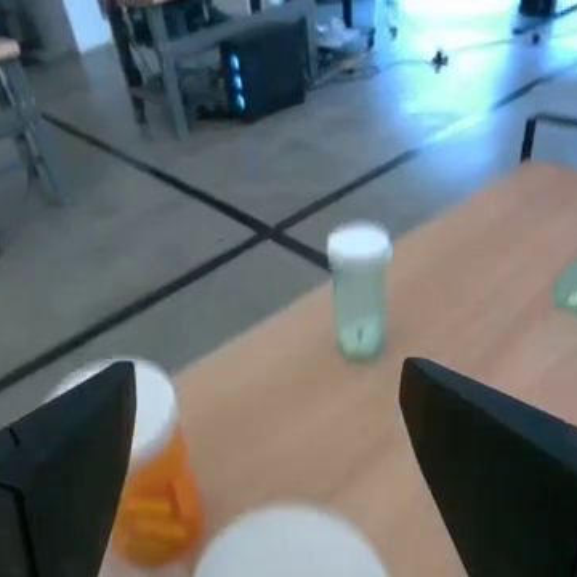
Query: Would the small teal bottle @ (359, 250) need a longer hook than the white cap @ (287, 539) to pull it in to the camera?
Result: Yes
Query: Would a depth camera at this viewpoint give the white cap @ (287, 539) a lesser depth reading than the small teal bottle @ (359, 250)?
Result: Yes
